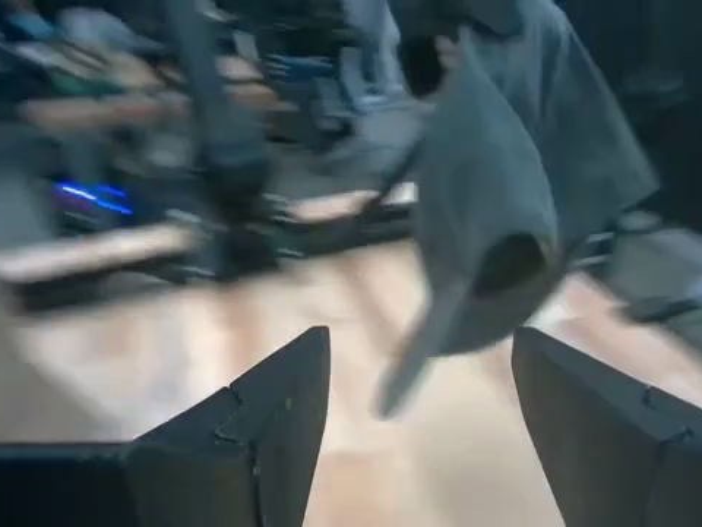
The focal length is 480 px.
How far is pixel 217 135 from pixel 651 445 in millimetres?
520

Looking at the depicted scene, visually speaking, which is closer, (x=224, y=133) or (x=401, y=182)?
(x=224, y=133)

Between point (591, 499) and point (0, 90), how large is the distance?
4571 mm

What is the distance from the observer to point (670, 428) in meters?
0.06

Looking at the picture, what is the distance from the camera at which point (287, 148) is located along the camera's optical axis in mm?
3517

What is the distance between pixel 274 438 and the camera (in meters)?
0.07

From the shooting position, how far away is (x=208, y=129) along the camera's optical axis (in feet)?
1.69

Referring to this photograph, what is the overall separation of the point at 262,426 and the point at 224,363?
41.8cm

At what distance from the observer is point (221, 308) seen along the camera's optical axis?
0.54m

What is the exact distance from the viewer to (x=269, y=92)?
1695 millimetres

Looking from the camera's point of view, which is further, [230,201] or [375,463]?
[230,201]

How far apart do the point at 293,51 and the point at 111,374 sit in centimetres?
221.7

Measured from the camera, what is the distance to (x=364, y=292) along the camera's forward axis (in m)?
0.54

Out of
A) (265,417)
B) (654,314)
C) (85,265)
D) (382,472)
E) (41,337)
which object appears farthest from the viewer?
(85,265)

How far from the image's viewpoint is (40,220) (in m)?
2.85

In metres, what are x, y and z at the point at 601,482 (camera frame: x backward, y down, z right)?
(-0.069, 0.033, 0.038)

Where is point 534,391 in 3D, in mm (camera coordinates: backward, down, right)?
(-91, 25, 36)
